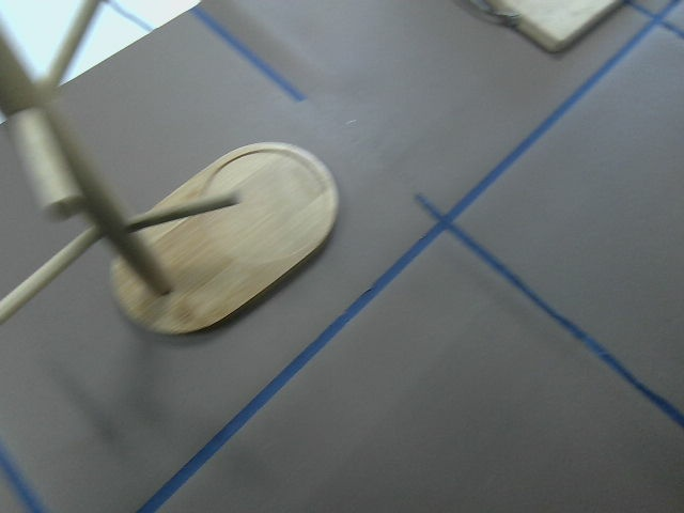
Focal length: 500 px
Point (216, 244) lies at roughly 45.9 centimeters from the camera.
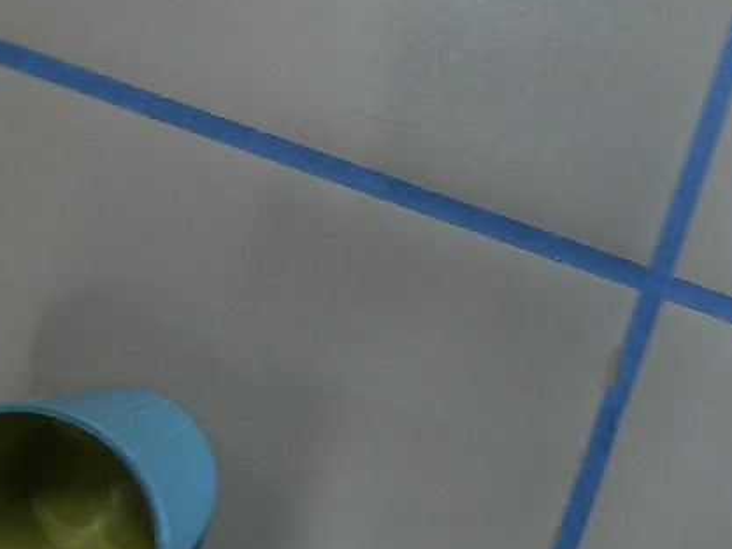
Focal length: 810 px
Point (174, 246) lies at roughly 32.5 centimeters from the camera.
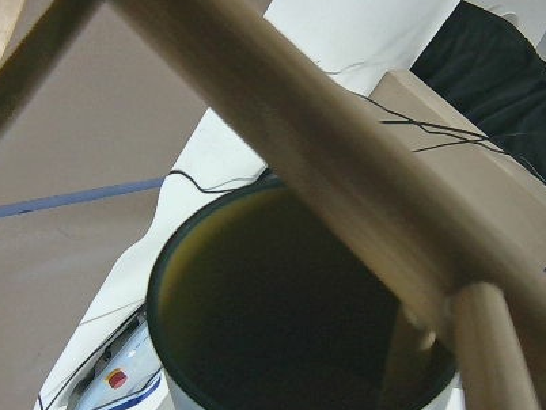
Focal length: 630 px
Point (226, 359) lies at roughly 18.9 centimeters from the camera.
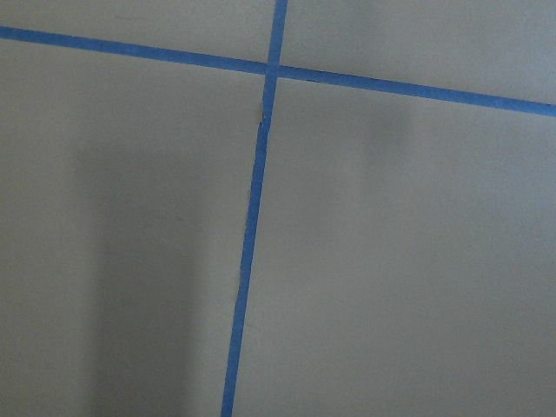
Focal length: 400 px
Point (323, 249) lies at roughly 35.6 centimeters from the camera.
